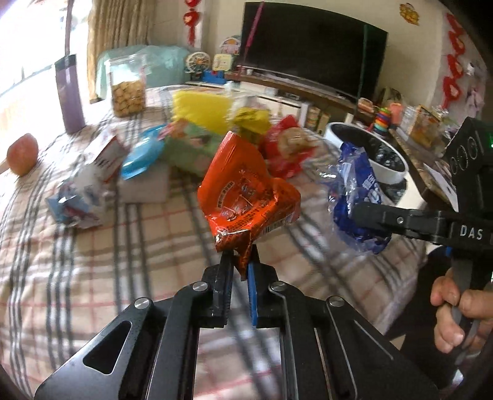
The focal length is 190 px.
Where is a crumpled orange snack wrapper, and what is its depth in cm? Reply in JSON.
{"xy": [246, 197], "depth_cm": 11.1}
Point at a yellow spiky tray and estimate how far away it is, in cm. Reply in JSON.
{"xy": [200, 108], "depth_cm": 20.2}
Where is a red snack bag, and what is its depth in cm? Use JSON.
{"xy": [287, 148], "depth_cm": 21.5}
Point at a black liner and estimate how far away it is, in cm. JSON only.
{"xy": [386, 163], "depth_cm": 35.3}
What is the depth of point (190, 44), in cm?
152.8
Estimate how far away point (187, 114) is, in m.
0.20
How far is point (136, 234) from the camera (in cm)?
15.4
